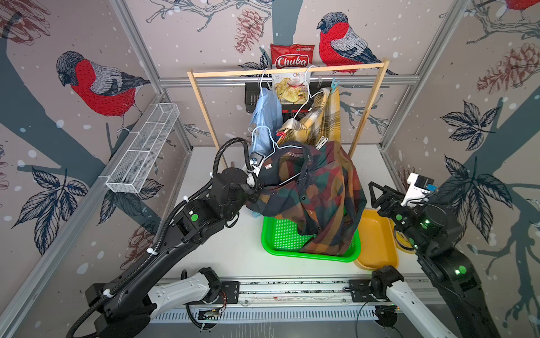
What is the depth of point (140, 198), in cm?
85.4
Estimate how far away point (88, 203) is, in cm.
58.0
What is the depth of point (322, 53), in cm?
89.9
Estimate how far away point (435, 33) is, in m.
0.820
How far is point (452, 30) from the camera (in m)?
0.781
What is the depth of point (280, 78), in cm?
88.9
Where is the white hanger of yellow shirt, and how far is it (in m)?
(319, 92), 0.732 m
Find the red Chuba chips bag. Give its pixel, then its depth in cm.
(290, 88), 87.6 cm
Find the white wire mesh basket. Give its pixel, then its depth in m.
(131, 174), 0.712 m
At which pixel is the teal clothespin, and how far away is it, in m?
(334, 85), 0.790 m
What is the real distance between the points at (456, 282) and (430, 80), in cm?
86.4
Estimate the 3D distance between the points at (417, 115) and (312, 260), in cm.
83.8
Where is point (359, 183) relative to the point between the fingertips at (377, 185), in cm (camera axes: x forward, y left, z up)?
13.8, 0.0, -0.8
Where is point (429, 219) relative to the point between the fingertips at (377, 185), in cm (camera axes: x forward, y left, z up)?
-20.3, -1.0, -5.1
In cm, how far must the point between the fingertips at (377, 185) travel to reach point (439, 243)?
22.6
